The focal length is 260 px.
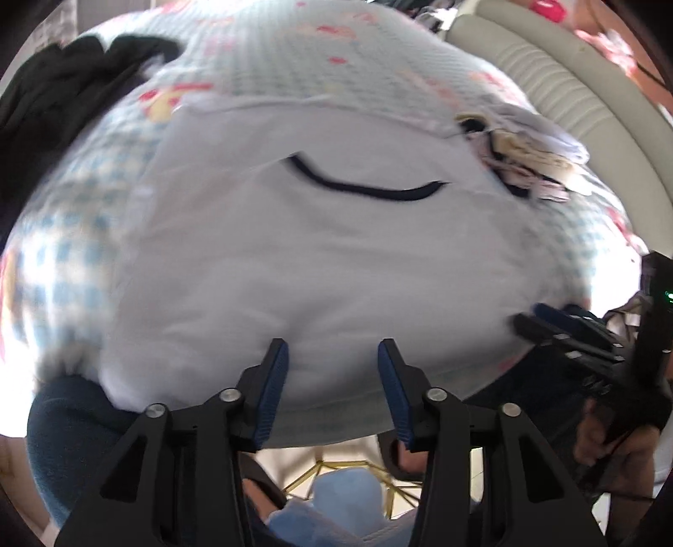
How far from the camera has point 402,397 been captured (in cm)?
7.8

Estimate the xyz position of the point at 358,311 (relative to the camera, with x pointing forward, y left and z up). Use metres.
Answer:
(0.153, -0.017, -0.019)

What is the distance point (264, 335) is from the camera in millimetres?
135

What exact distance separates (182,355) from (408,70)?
81.6 centimetres

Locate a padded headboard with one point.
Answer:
(580, 105)

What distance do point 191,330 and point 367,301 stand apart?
0.105 metres

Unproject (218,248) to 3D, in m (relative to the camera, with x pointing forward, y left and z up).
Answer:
(0.156, 0.073, 0.020)

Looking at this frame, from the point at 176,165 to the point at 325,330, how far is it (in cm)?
18.6

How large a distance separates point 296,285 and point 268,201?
75 millimetres

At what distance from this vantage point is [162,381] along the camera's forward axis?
0.108 m

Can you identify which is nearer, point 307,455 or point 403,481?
point 403,481

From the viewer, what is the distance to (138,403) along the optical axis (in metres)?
0.099

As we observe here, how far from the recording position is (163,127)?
0.199 meters

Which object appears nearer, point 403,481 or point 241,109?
point 241,109

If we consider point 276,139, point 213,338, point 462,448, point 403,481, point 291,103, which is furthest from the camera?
point 403,481

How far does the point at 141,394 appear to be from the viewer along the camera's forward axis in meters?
0.101

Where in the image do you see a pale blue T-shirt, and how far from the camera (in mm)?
(319, 261), 165 mm

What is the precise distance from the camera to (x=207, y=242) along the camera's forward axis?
156 mm

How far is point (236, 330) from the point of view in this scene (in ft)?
0.432
